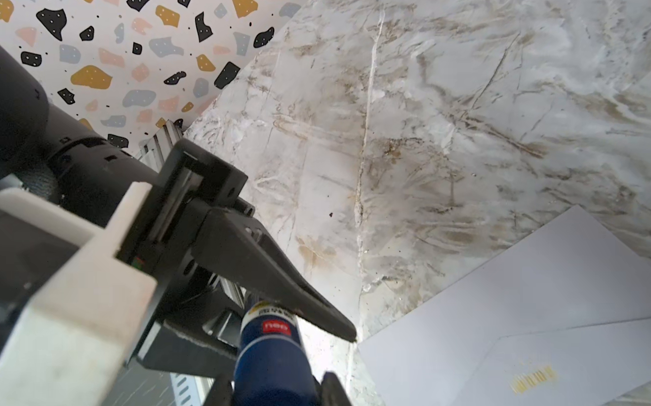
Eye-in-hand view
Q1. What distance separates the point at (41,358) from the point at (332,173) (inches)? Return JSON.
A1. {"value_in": 15}

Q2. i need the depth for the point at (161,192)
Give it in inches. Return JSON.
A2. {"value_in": 5}

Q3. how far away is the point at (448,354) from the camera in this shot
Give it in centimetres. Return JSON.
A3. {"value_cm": 30}

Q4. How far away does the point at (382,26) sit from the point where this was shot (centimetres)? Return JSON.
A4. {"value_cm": 47}

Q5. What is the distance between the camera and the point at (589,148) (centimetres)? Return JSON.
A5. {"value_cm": 32}

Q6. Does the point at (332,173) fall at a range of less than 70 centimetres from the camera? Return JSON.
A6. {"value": true}

